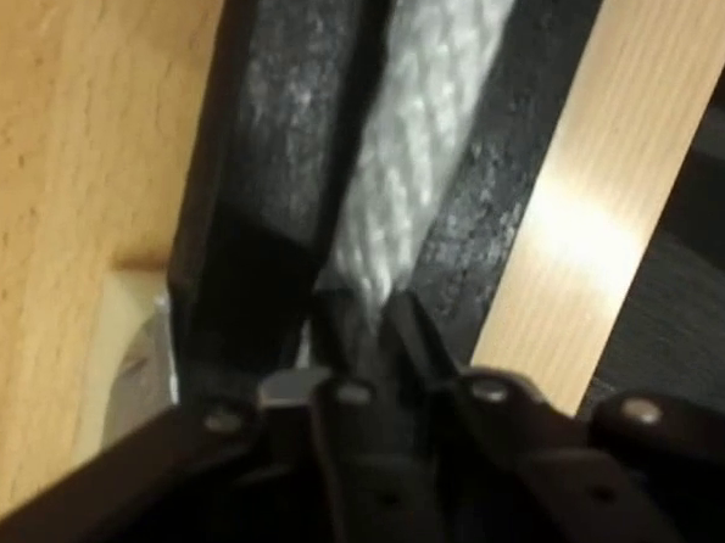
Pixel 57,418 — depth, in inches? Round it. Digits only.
9
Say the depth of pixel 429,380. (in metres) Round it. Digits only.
0.14
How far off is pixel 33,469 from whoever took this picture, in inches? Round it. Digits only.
9
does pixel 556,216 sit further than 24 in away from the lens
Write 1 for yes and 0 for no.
0
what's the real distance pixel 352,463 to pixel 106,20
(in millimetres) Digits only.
143
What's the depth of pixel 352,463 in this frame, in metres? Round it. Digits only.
0.10
